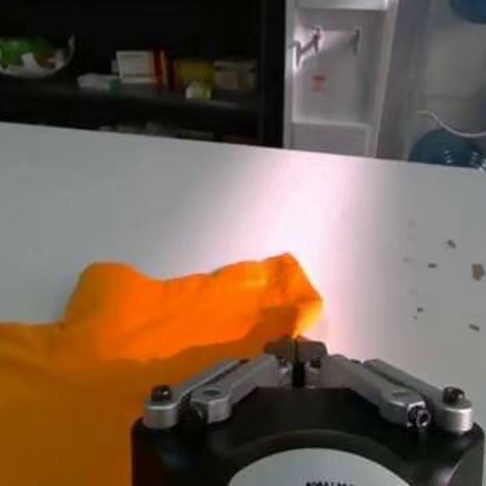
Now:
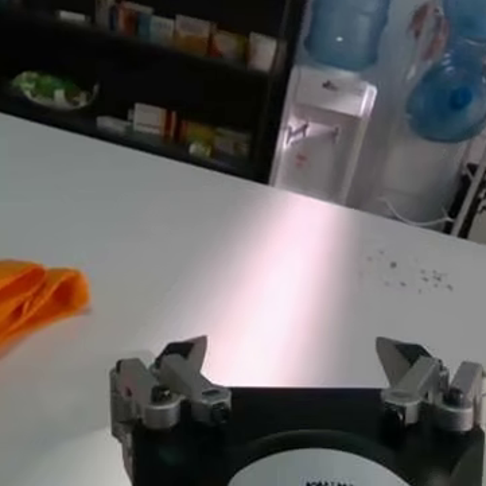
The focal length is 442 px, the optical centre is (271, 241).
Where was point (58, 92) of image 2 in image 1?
[26, 57]
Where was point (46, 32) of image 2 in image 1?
out of view
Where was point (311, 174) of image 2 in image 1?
[333, 96]
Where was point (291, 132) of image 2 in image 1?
[300, 49]
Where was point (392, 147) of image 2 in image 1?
[431, 41]
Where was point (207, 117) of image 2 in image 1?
[202, 51]
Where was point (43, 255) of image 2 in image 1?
out of view
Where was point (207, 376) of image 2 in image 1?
out of view
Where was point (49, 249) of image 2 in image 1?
out of view
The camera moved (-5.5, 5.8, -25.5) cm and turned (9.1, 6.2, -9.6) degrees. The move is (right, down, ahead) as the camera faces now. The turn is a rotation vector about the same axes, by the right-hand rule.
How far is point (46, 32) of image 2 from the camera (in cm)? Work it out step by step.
Match in image 1: out of view, so can't triangulate
Depth by eye ≈ 194.9 cm
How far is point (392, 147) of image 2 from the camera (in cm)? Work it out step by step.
Match in image 1: (431, 41)
Lens distortion: small
Corrected for the turn = (431, 41) rotated by (-9.1, -6.2, 9.6) degrees = (395, 148)
Shift in x = 395 − 392 = 3 px, too small to triangulate
Depth by eye ≈ 186.5 cm
